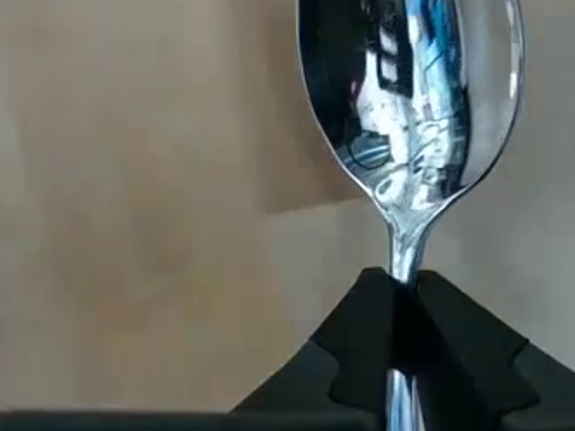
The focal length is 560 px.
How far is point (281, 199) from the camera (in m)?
0.121
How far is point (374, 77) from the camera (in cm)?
9.9
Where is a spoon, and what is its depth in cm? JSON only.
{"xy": [406, 68], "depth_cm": 9.9}
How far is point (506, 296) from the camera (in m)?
0.133
